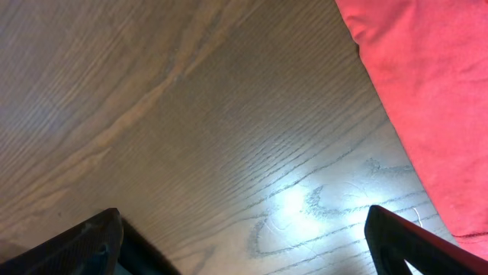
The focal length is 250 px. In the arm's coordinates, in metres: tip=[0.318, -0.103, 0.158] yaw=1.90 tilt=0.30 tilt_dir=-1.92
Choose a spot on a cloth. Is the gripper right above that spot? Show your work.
Cloth: at (421, 37)
Where the gripper would land: (280, 131)
Error right in the image ≈ 0.111 m
Error up in the image ≈ 0.087 m
Image right, in the arm's axes = (cos(yaw), sin(yaw)) = (cos(1.90), sin(1.90)) = (-0.323, 0.946)
Image up, in the arm's axes = (-sin(yaw), cos(yaw)) = (-0.946, -0.323)
Move = error right · image right + error up · image up = 0.111 · (-0.323, 0.946) + 0.087 · (-0.946, -0.323) = (-0.118, 0.077) m
Goal = tip + move = (0.318, -0.103) + (-0.118, 0.077) = (0.200, -0.026) m
Length of the move = √((-0.118)² + 0.077²) = 0.141 m
Lined up (within 0.02 m)? 0.141 ≥ 0.02, so no
